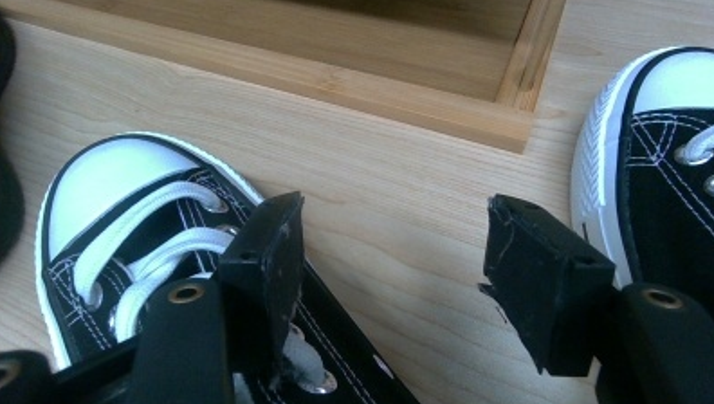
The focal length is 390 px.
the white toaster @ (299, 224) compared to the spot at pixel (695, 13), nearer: No white toaster in this image.
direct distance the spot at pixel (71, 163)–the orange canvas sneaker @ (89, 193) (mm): Not found.
canvas sneaker (x, y): (128, 228)
